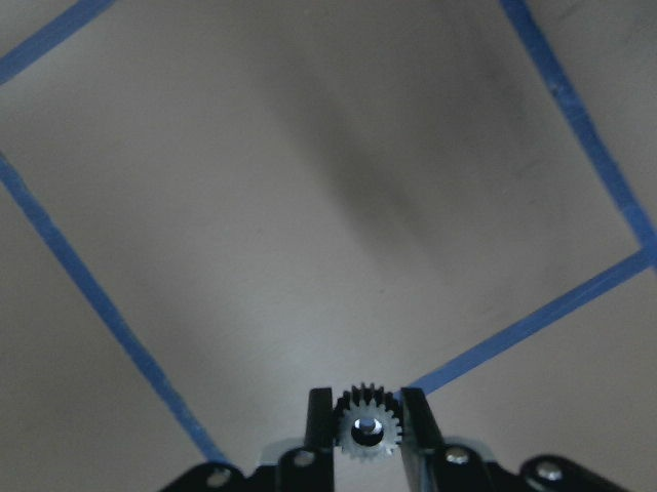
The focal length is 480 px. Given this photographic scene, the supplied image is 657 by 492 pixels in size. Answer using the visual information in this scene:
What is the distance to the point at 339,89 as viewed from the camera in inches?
8.72

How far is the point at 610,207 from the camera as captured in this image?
22.8 centimetres

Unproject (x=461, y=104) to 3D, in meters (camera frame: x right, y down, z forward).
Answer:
(0.061, -0.066, 0.222)

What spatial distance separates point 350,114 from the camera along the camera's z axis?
0.223m

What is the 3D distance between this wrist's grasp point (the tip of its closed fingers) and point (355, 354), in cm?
8.2

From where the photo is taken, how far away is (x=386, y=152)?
0.226m

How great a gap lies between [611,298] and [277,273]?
0.165 meters

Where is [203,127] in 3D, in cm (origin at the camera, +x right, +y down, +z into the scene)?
(-6.0, -5.6, 22.5)

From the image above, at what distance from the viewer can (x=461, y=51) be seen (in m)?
0.218

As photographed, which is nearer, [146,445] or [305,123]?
[305,123]

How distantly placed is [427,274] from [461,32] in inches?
4.46

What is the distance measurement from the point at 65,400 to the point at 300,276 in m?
0.140

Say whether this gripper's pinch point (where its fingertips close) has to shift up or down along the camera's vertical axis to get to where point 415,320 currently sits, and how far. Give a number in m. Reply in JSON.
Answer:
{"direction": "up", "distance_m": 0.020}

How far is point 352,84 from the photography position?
0.726 ft

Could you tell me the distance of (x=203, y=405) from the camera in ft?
0.812

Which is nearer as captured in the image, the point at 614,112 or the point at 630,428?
the point at 614,112

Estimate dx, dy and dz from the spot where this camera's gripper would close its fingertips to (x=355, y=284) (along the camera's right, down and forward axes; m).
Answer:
(0.001, -0.039, 0.076)

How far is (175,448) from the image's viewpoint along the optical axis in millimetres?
252

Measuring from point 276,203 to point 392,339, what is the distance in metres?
0.089

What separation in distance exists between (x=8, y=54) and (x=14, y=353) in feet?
0.483

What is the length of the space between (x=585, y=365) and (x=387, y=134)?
0.153m

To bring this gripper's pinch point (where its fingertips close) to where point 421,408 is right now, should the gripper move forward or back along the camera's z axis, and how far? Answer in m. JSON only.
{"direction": "back", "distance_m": 0.025}

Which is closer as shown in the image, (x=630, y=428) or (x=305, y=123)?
(x=305, y=123)

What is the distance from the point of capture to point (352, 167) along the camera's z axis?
8.95 inches

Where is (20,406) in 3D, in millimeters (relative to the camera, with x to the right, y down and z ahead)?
(-163, 84, 249)
